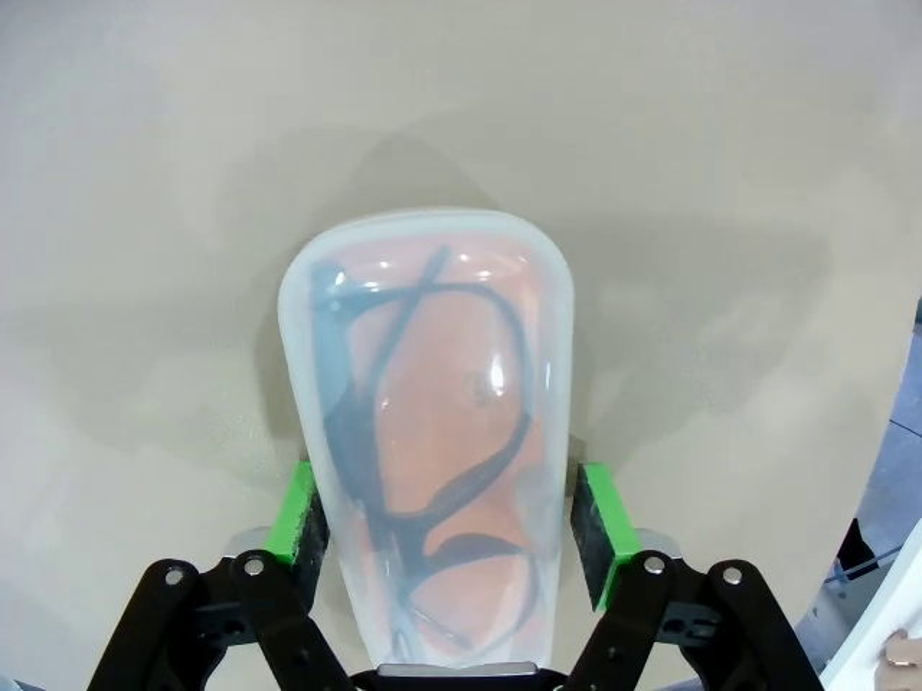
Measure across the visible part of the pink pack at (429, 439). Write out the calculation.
True size ≈ 6.3 cm
Endpoints: (306, 439), (565, 439)
Size in pixels = 565 - 306 = 259 px
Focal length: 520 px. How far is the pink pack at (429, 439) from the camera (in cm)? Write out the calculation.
Depth = focal length · true size / size in pixels = 520 · 6.3 / 259 = 12.6 cm
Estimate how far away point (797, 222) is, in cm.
12.5
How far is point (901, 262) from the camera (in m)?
0.133
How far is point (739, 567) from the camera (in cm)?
9.4
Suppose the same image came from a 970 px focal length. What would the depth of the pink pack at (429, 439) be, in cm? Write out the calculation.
Depth = focal length · true size / size in pixels = 970 · 6.3 / 259 = 23.6 cm
